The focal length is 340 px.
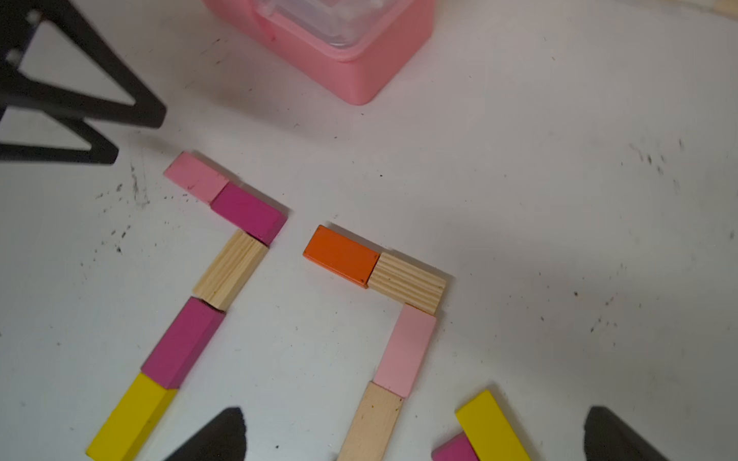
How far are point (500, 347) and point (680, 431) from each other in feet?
0.462

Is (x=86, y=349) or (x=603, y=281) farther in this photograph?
(x=86, y=349)

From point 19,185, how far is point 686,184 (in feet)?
2.135

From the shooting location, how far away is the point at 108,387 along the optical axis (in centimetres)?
29.4

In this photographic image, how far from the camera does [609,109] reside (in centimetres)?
33.9

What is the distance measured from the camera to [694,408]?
0.232 metres

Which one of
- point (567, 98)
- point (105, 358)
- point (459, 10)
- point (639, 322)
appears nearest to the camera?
point (639, 322)

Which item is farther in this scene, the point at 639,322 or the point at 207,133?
the point at 207,133

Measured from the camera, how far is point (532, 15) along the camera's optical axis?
40.1 cm

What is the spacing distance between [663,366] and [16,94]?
453 millimetres

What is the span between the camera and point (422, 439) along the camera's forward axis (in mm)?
252

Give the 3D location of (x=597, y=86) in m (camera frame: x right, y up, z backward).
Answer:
(0.253, 0.148, -0.352)

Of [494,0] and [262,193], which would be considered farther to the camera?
[494,0]

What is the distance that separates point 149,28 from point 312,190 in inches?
11.92

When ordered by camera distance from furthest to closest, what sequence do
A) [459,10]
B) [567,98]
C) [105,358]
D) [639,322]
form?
[459,10]
[567,98]
[105,358]
[639,322]

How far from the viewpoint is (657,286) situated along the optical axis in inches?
10.54

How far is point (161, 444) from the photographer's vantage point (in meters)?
0.274

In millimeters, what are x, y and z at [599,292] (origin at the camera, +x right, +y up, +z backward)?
(199, -50, -272)

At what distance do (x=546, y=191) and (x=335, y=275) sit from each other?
0.212m

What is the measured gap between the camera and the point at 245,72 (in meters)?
0.409

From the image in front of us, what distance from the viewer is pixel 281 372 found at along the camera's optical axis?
11.12 inches

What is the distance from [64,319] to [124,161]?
0.147 m

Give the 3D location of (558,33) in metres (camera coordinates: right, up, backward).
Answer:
(0.226, 0.219, -0.386)
